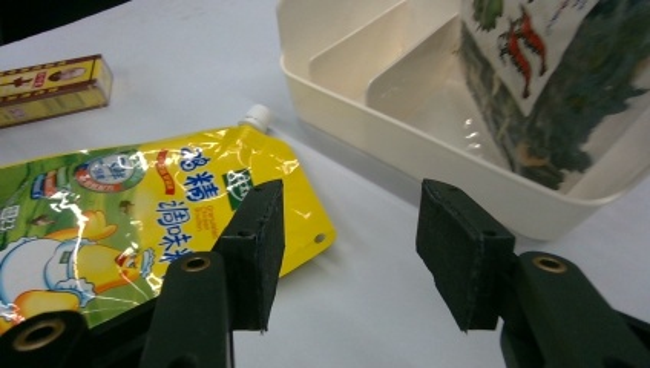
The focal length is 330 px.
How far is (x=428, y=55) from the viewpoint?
0.248m

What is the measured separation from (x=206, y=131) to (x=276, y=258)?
197 mm

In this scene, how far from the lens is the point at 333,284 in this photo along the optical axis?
18.9cm

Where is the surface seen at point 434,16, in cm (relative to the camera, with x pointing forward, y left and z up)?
(27.7, -9.3, 14.0)

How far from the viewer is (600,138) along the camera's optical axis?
13.4 cm

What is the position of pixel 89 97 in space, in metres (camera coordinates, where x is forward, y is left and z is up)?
(0.300, 0.213, 0.078)

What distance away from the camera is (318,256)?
0.200 m

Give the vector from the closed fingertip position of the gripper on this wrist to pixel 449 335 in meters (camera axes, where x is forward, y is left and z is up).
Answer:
(0.056, -0.055, -0.070)

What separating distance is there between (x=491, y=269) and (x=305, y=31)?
0.774 feet

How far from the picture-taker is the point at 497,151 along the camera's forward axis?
21.9cm

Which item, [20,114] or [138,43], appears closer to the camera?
[20,114]

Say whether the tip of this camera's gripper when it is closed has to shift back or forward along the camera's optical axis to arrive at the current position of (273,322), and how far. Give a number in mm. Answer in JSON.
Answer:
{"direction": "forward", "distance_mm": 64}

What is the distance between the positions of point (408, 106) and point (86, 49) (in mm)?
378

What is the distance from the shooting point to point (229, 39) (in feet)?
1.263

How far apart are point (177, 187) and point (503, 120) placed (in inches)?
8.37

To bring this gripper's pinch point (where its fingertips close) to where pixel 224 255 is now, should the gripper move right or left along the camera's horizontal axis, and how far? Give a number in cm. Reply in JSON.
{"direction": "left", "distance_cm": 3.0}

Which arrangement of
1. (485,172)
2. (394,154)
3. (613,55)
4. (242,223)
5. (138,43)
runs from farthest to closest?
(138,43) → (394,154) → (485,172) → (613,55) → (242,223)

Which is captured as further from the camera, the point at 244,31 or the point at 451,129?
the point at 244,31

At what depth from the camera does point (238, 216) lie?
0.268 ft

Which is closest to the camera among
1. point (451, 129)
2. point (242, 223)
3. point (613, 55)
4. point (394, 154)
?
point (242, 223)

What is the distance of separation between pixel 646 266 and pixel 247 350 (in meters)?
0.223

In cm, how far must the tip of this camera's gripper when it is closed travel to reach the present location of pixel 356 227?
10.2

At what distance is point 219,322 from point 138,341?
0.071 ft

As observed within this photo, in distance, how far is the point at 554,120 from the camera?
151 mm

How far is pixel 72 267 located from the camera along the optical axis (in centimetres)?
18.1

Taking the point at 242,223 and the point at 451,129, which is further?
the point at 451,129

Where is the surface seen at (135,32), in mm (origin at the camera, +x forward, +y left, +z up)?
(409, 233, 186)
